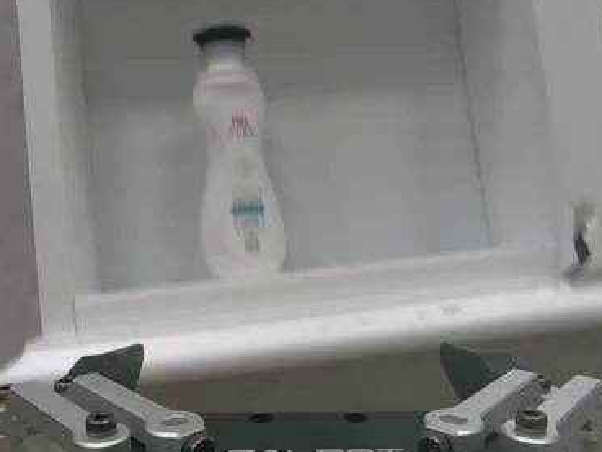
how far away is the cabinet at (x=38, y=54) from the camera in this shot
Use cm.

That's 32.7 cm.

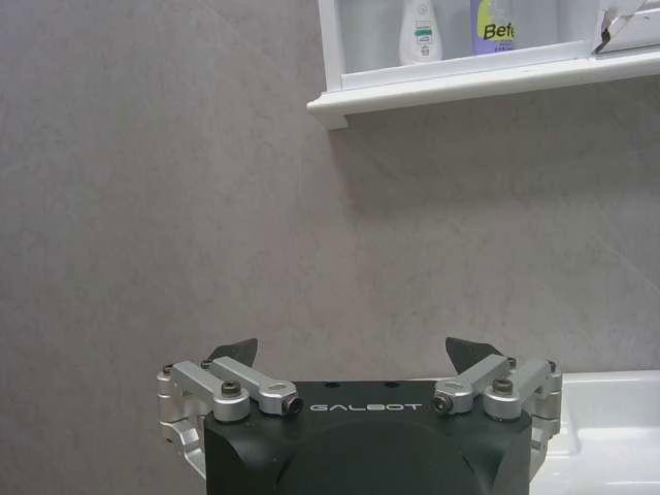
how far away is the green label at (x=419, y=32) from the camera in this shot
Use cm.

That's 44.5 cm.

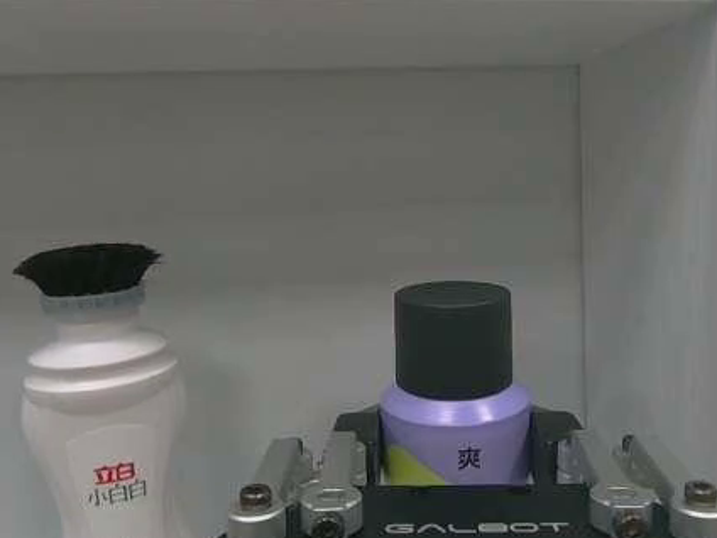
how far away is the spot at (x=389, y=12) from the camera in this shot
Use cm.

That's 17.0 cm.

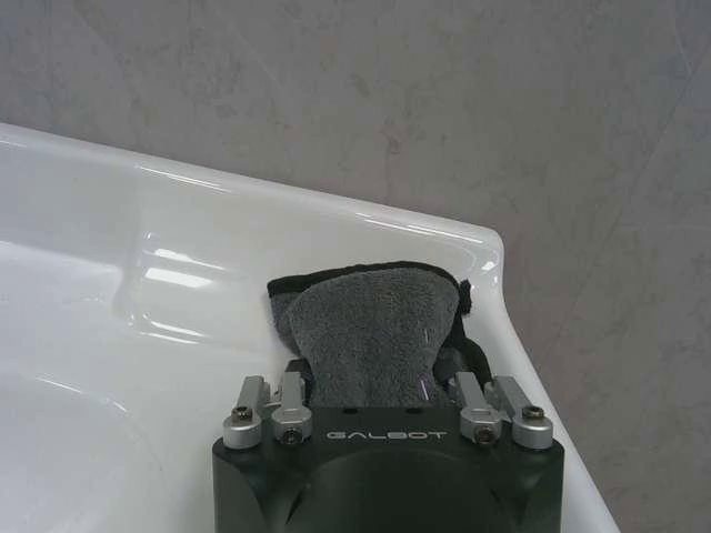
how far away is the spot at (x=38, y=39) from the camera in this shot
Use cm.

That's 23.3 cm.

